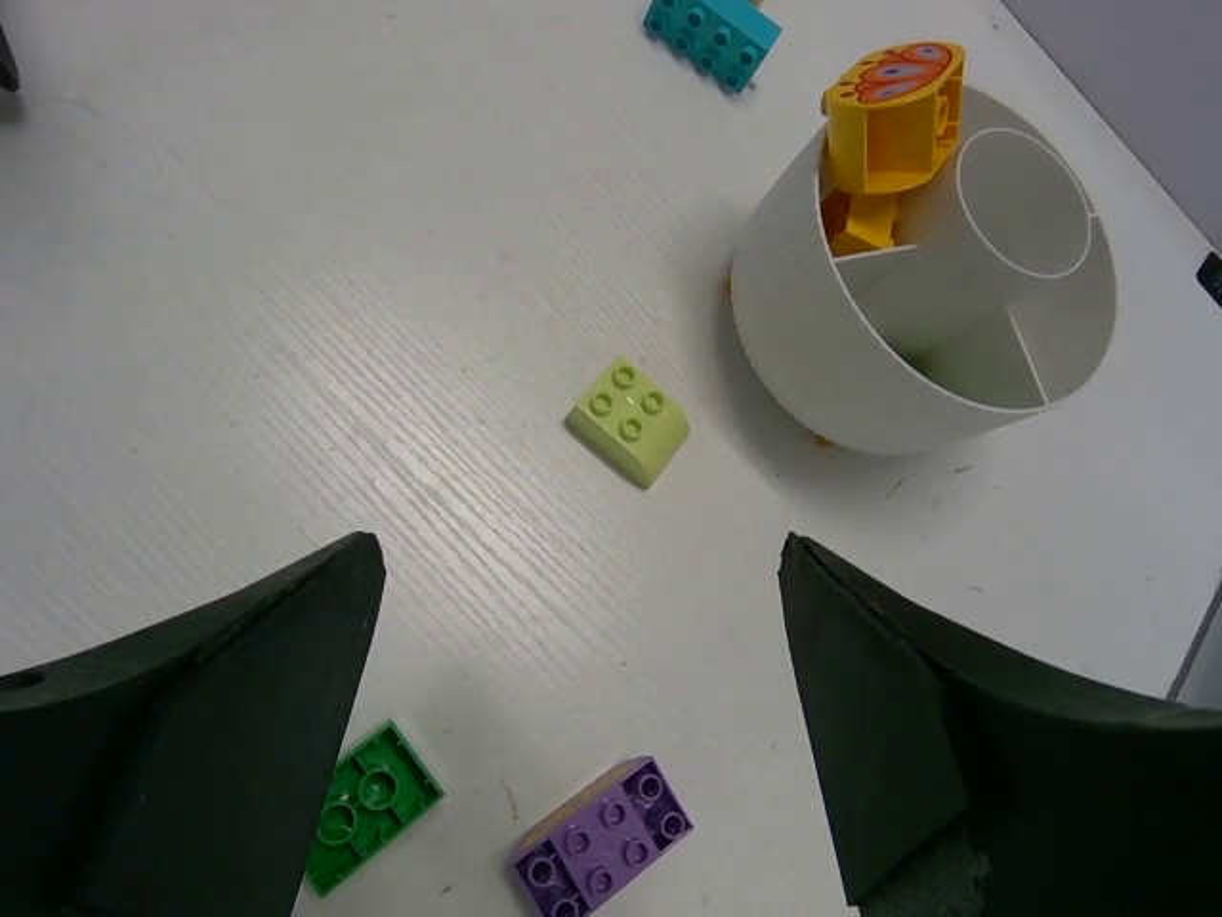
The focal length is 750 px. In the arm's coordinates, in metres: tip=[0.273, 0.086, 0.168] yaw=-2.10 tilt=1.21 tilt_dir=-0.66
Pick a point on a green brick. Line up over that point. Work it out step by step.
Green brick: at (625, 419)
Going straight down, the gripper lands at: (468, 622)
Gap right in the picture: about 0.055 m
Gap up in the picture: about 0.082 m
Picture right, in the arm's axes = (cos(yaw), sin(yaw)) = (cos(-2.10), sin(-2.10)) = (-0.505, -0.863)
Picture up, in the arm's axes = (-sin(yaw), cos(yaw)) = (0.863, -0.505)
Move = gap right * picture right + gap up * picture up = 0.055 * (-0.505, -0.863) + 0.082 * (0.863, -0.505) = (0.043, -0.089) m
Target = tip + move = (0.273, 0.086) + (0.043, -0.089) = (0.316, -0.003) m
Distance to move = sqrt(0.043^2 + (-0.089)^2) = 0.099 m
Lined up to begin with (within 0.02 m)? 0.099 >= 0.02, so no
